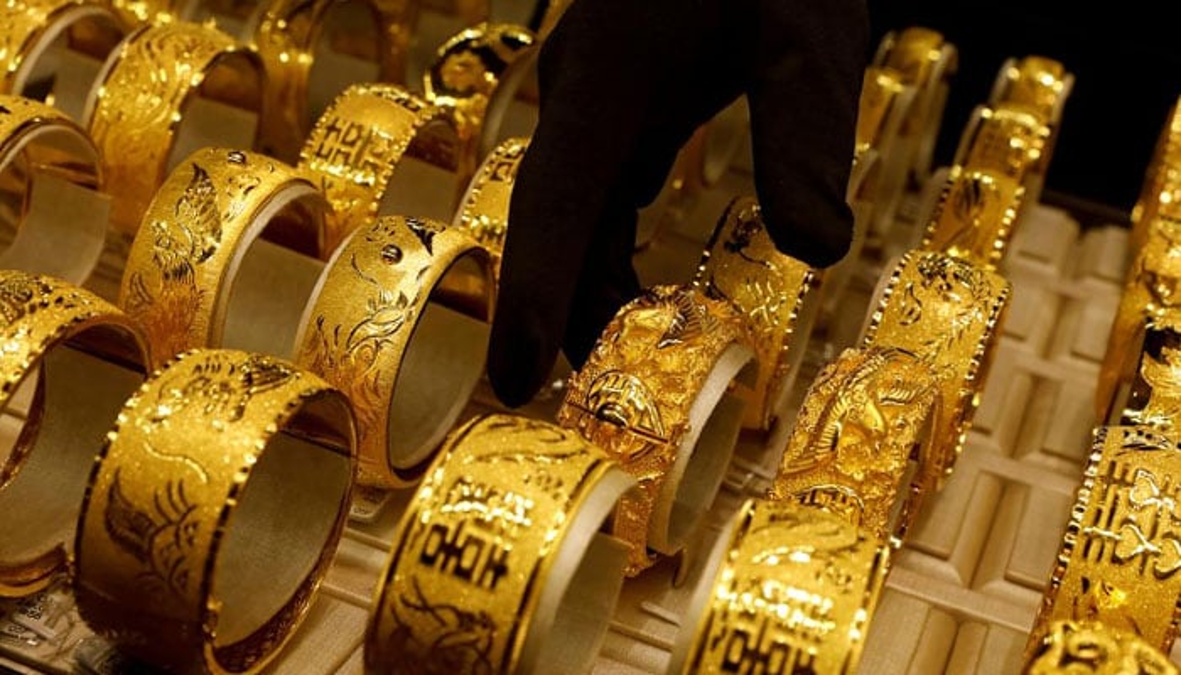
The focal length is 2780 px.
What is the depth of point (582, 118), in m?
0.608
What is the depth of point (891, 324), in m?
0.633
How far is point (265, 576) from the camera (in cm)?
58.4
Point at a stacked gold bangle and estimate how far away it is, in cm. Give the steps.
Pixel: (662, 409)
Edges: (645, 567), (675, 287)
Size in pixels = sqrt((675 - 645)^2 + (567 - 287)^2) = 282 px
True size ≈ 6.0 cm
Depth = focal length * true size / size in pixels = 2780 * 6.0 / 282 = 59.1 cm
